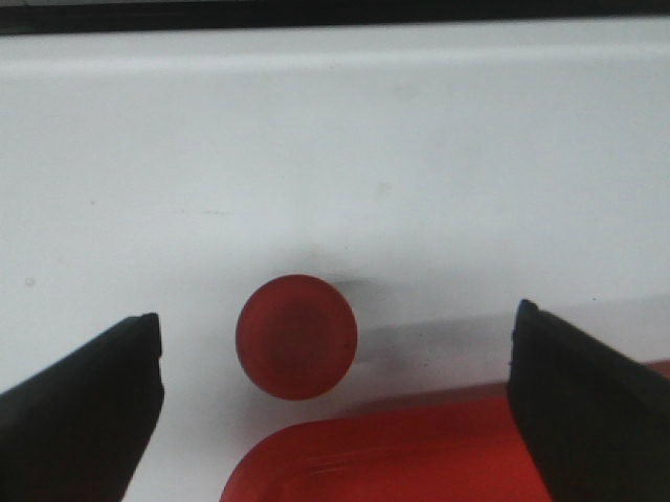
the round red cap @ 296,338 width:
0.039 m
